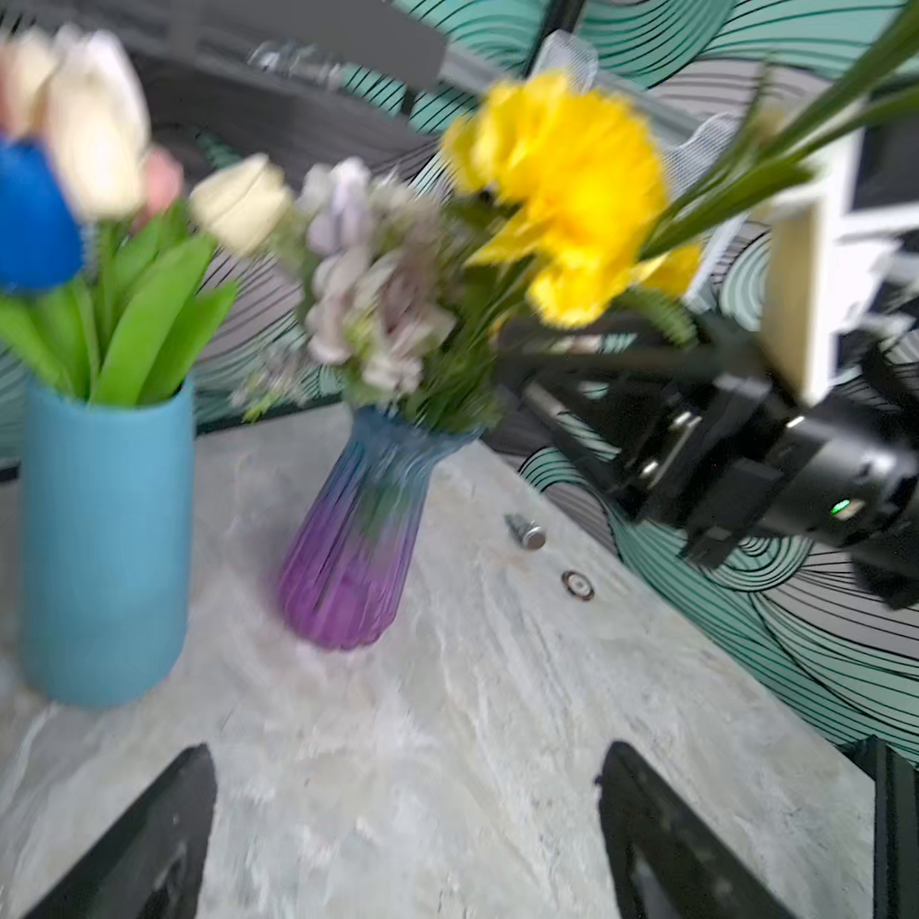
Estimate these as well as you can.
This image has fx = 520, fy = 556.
The purple vase @ (347, 563) is located 29.3 centimeters from the end effector's fingertips.
To face the yellow bloom @ (556, 148) head-on, the hand should translate 4.3 centimeters right and 9.8 centimeters up.
The blue vase @ (106, 461) sits 20.6 centimeters from the gripper's fingertips.
Measured along the approach axis, the fingertips are short of the yellow bloom @ (556, 148) by 10.9 centimeters.
